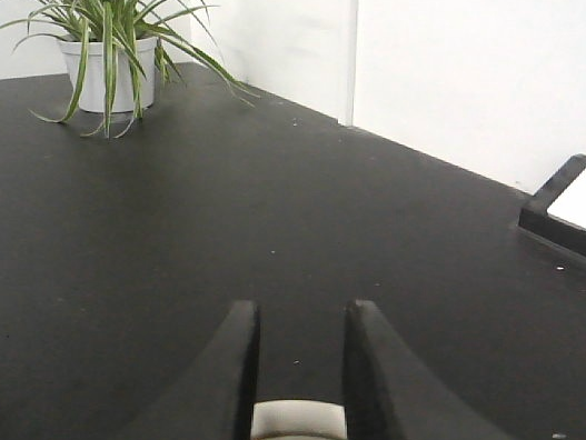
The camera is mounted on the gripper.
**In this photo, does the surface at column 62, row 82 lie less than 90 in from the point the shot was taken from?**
yes

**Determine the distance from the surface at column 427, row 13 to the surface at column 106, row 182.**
19.6 in

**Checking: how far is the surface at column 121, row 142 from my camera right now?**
34.5 in

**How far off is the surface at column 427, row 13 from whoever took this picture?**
30.1 in

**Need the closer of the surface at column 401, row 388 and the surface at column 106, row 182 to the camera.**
the surface at column 401, row 388

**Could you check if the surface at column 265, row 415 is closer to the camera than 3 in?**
no

